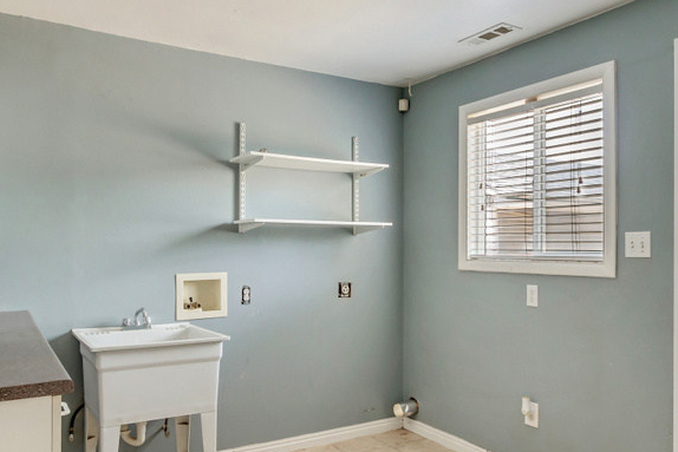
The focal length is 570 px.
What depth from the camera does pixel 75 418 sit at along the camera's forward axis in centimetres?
266

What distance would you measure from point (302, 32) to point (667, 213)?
182 centimetres

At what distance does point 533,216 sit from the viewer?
2.95 m

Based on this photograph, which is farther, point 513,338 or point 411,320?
point 411,320

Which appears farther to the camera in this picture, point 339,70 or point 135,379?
point 339,70

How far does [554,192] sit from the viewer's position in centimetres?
284

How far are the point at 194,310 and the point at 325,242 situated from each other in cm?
90

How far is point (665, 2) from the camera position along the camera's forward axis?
7.84 ft

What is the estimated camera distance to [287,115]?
3.37 meters

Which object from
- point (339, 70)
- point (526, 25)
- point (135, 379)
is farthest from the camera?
point (339, 70)

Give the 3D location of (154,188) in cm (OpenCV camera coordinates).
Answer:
(-97, -19, 296)

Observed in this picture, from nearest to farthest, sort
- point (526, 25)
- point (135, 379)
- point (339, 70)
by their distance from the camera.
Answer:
point (135, 379)
point (526, 25)
point (339, 70)

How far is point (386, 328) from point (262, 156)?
145 cm

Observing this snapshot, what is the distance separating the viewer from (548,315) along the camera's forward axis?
9.22 ft

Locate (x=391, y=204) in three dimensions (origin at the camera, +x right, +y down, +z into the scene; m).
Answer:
(0.34, -0.13, 3.75)

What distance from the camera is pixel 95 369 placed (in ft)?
7.71

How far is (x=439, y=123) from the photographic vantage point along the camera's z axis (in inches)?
139

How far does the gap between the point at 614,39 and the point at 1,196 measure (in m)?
2.85

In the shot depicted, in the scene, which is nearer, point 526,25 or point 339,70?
point 526,25

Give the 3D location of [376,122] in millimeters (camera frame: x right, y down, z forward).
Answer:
(233, -666, 3704)

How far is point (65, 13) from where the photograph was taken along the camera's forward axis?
8.57 feet

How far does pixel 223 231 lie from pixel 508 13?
180 centimetres

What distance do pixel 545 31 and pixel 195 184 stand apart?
6.38 feet
